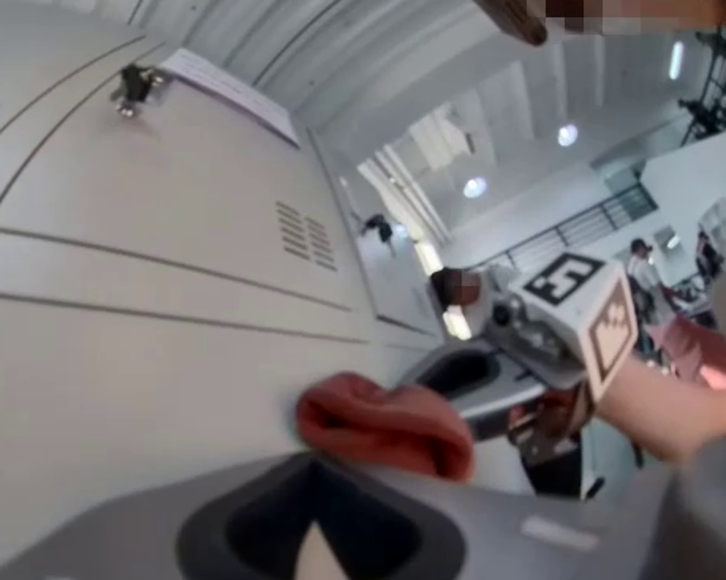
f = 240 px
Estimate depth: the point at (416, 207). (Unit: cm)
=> 630.5 cm.
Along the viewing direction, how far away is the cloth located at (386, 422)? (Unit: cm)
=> 10.1 cm.
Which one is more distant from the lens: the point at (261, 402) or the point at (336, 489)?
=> The point at (261, 402).
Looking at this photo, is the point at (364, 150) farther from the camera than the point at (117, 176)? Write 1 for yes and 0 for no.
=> 1
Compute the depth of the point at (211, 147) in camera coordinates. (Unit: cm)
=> 16.8 cm.
